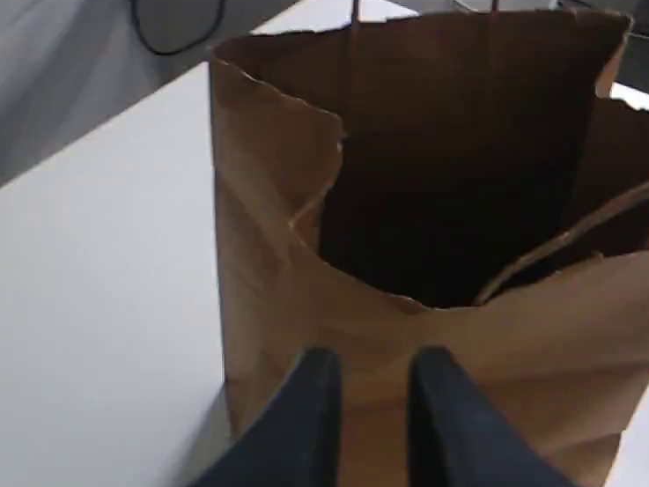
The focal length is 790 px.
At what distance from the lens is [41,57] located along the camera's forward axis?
1.391 meters

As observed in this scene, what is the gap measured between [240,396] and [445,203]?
6.47 inches

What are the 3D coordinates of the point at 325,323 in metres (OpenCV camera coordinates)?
(0.000, 0.029, 0.286)

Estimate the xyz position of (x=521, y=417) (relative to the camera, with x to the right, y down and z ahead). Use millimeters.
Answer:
(88, 78, 353)

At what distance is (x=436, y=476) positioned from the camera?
0.101 m

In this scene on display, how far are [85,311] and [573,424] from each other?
0.355m

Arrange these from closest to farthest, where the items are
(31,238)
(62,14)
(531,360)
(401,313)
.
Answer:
(401,313)
(531,360)
(31,238)
(62,14)

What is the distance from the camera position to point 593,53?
39.0 cm

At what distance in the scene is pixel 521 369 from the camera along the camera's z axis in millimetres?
319

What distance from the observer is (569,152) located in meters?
0.431

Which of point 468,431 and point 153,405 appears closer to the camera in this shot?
point 468,431

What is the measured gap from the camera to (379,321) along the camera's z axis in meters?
0.271

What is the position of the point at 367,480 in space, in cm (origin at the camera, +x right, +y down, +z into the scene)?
(2.1, 11.1, 37.8)

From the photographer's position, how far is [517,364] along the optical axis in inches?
12.33

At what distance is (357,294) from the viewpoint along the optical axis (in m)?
0.264

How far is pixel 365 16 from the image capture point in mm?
897

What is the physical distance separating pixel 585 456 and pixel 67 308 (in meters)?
0.368

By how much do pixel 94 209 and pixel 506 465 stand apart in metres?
0.614

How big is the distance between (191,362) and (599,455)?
0.894 ft

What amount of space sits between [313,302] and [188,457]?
25.6 cm

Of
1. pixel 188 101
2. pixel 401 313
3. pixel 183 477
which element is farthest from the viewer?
pixel 188 101

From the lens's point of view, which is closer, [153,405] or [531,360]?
[531,360]

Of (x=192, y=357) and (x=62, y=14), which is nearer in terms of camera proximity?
(x=192, y=357)
